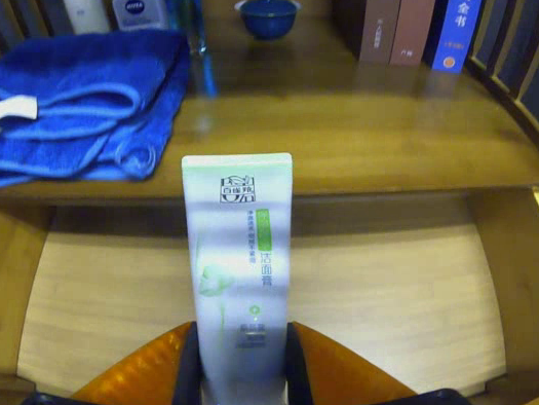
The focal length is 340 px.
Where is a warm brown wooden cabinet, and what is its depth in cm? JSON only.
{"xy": [349, 115], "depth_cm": 26.3}
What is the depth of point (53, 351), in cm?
25.5
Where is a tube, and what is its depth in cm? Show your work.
Position in the image: (237, 257)
Edge pixels: (193, 291), (287, 291)
Size in pixels = 287 − 193 = 94 px
Physical size ≈ 3.7 cm
Depth = focal length × physical size / size in pixels = 340 × 3.7 / 94 = 13.4 cm
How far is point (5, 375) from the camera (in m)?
0.216
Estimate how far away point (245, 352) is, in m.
0.123
